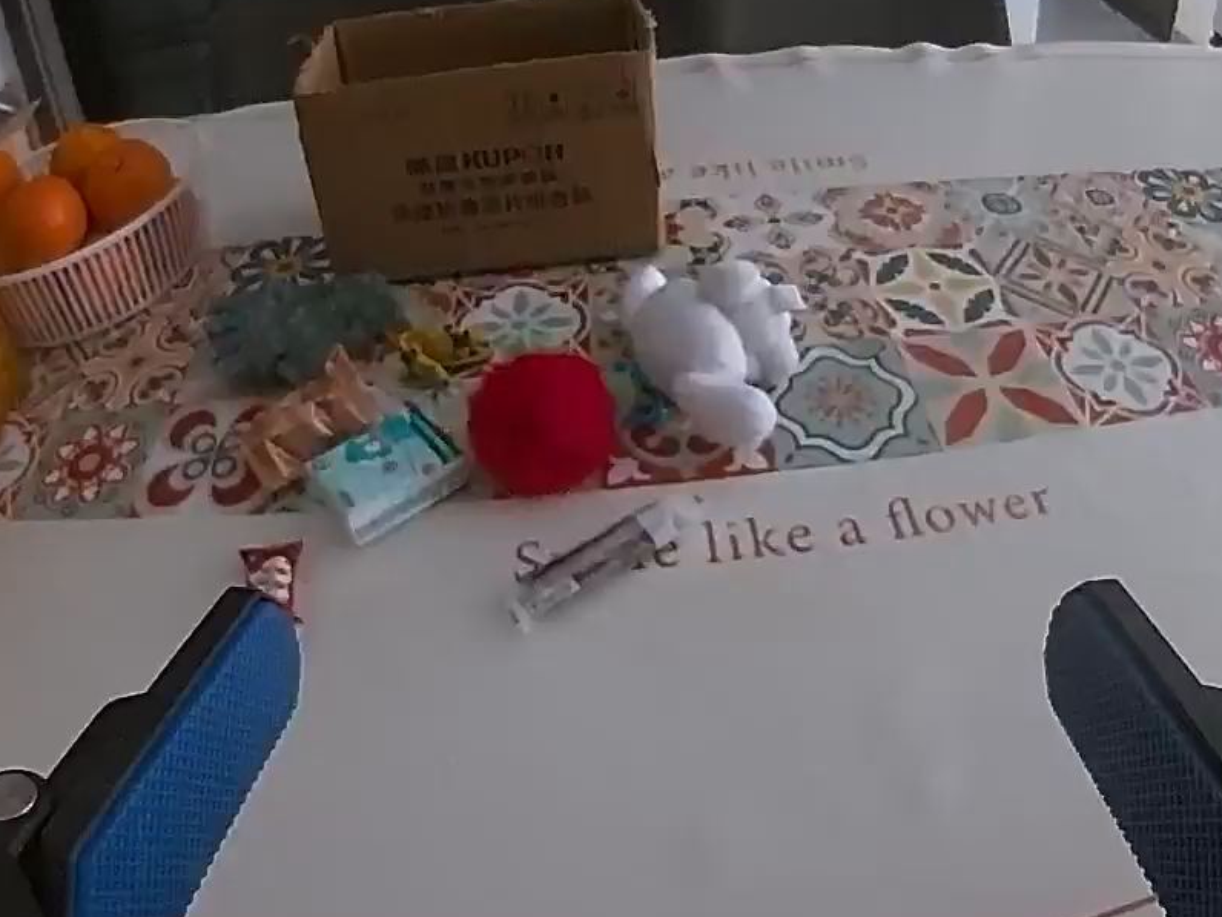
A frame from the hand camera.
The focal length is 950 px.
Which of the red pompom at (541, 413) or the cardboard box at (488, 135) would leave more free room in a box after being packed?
The red pompom
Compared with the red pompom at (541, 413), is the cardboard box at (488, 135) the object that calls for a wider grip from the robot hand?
Yes
